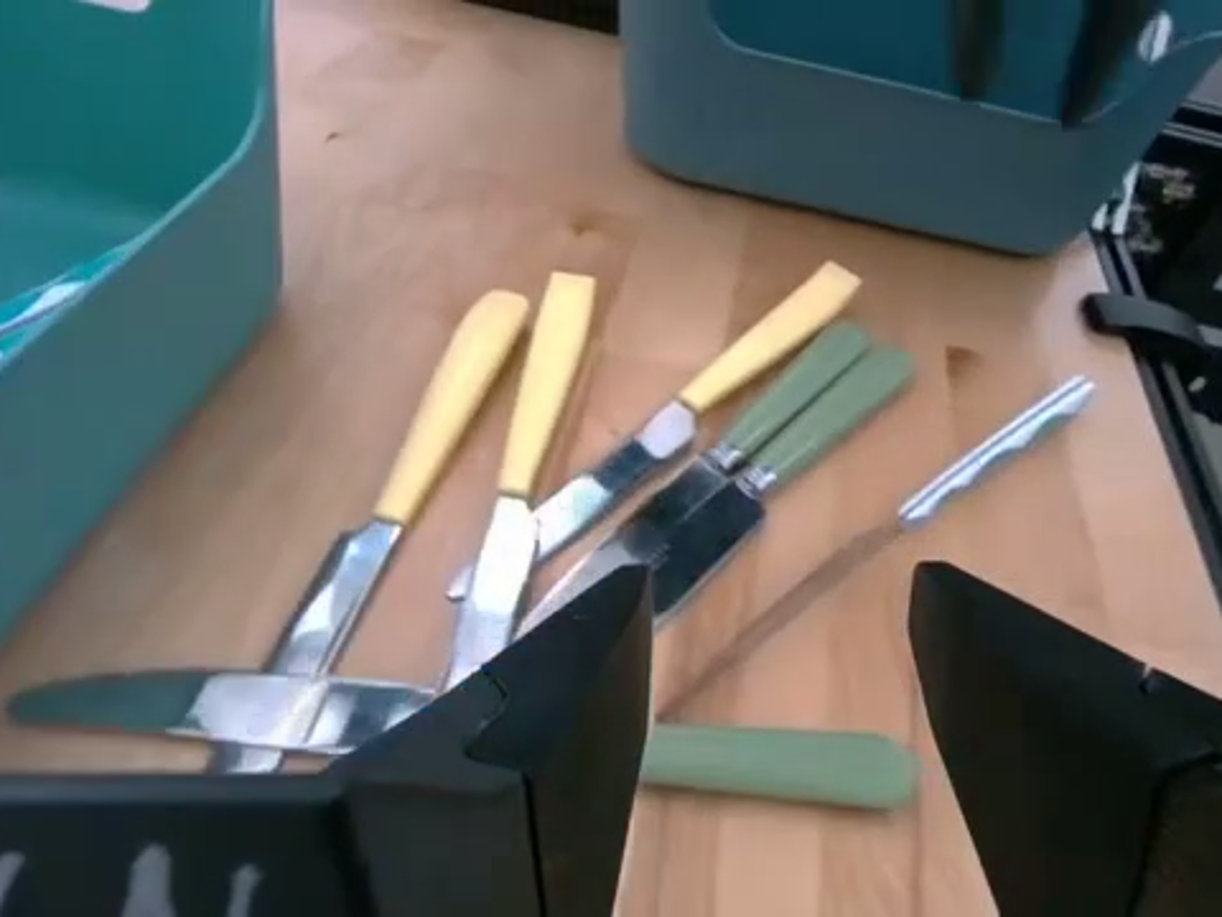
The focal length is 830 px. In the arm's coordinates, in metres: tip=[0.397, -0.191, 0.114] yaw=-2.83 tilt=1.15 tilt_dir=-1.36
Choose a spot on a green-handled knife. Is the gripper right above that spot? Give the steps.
Green-handled knife: pixel (301, 714)
Spot straight below the gripper: (634, 901)
Offset right in the image ≈ -0.086 m
Offset up in the image ≈ 0.038 m
Image right, in the arm's axes = (cos(yaw), sin(yaw)) = (cos(-2.83), sin(-2.83)) = (-0.952, -0.307)
Image up, in the arm's axes = (-sin(yaw), cos(yaw)) = (0.307, -0.952)
Move = offset right × image right + offset up × image up = -0.086 × (-0.952, -0.307) + 0.038 × (0.307, -0.952) = (0.094, -0.010) m
Target = tip + move = (0.397, -0.191) + (0.094, -0.010) = (0.491, -0.201) m
Distance to move = √(0.094² + (-0.010)²) = 0.095 m
Lined up (within 0.02 m)? 0.095 ≥ 0.02, so no
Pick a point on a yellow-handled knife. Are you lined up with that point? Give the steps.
Yellow-handled knife: pixel (495, 322)
Spot straight below the gripper: (634, 901)
Offset right in the image ≈ -0.065 m
Offset up in the image ≈ 0.186 m
Image right, in the arm's axes = (cos(yaw), sin(yaw)) = (cos(-2.83), sin(-2.83)) = (-0.952, -0.307)
Image up, in the arm's axes = (-sin(yaw), cos(yaw)) = (0.307, -0.952)
Move = offset right × image right + offset up × image up = -0.065 × (-0.952, -0.307) + 0.186 × (0.307, -0.952) = (0.119, -0.157) m
Target = tip + move = (0.397, -0.191) + (0.119, -0.157) = (0.516, -0.348) m
Distance to move = √(0.119² + (-0.157)²) = 0.197 m
Lined up (within 0.02 m)? 0.197 ≥ 0.02, so no
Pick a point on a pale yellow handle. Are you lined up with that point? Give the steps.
Pale yellow handle: pixel (815, 301)
Spot straight below the gripper: (634, 901)
Offset right in the image ≈ 0.057 m
Offset up in the image ≈ 0.224 m
Image right, in the arm's axes = (cos(yaw), sin(yaw)) = (cos(-2.83), sin(-2.83)) = (-0.952, -0.307)
Image up, in the arm's axes = (-sin(yaw), cos(yaw)) = (0.307, -0.952)
Move = offset right × image right + offset up × image up = 0.057 × (-0.952, -0.307) + 0.224 × (0.307, -0.952) = (0.015, -0.231) m
Target = tip + move = (0.397, -0.191) + (0.015, -0.231) = (0.412, -0.422) m
Distance to move = √(0.015² + (-0.231)²) = 0.231 m
Lined up (within 0.02 m)? 0.231 ≥ 0.02, so no
